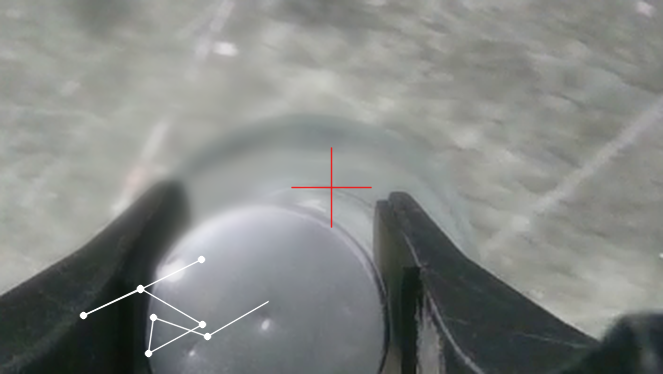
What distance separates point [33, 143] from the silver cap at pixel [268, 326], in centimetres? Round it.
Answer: Approximately 29 cm.
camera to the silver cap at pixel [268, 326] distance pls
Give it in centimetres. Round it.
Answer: Approximately 11 cm.
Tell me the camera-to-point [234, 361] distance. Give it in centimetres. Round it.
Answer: Approximately 11 cm.
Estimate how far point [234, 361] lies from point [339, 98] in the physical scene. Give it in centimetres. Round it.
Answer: Approximately 25 cm.
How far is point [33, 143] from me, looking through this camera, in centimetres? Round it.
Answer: Approximately 37 cm.
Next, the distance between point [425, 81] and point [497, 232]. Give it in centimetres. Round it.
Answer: Approximately 7 cm.
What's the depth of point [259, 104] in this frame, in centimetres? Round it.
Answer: Approximately 36 cm.
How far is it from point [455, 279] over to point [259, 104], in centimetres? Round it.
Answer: Approximately 26 cm.
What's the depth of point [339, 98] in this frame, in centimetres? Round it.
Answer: Approximately 35 cm.
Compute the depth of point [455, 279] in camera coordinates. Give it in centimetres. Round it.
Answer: Approximately 10 cm.
